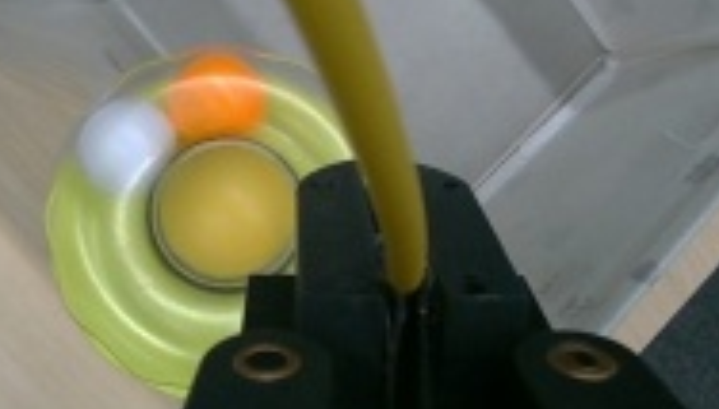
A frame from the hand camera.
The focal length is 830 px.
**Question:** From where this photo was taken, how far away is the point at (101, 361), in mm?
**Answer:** about 445 millimeters

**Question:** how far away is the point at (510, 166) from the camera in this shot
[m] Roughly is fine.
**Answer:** about 0.52 meters

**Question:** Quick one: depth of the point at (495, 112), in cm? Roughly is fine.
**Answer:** about 52 centimeters

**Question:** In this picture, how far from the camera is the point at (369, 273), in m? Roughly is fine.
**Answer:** about 0.09 meters

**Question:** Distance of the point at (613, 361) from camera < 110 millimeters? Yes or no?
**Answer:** yes

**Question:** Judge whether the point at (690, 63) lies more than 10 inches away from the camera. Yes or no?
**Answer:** yes

